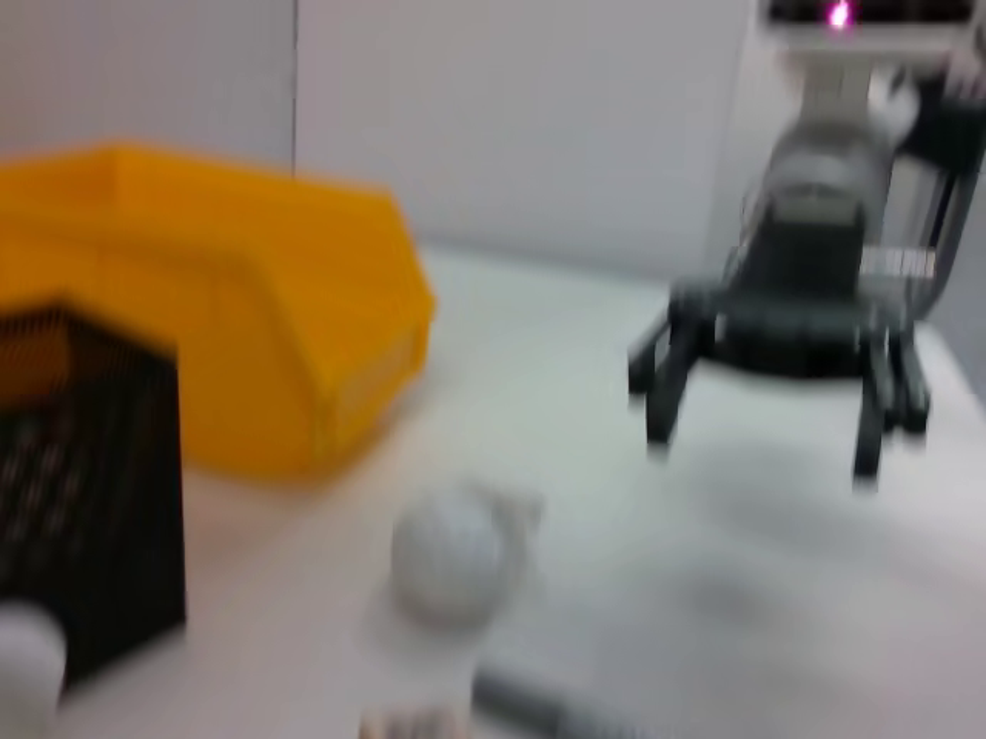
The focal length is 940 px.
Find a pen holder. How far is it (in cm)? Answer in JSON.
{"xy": [83, 478], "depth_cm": 30.4}
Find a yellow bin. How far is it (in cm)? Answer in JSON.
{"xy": [216, 325], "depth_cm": 43.1}
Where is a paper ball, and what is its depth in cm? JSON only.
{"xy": [452, 553], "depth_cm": 35.5}
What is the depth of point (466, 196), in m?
0.895
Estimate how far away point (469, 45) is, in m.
0.845
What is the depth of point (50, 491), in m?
0.296
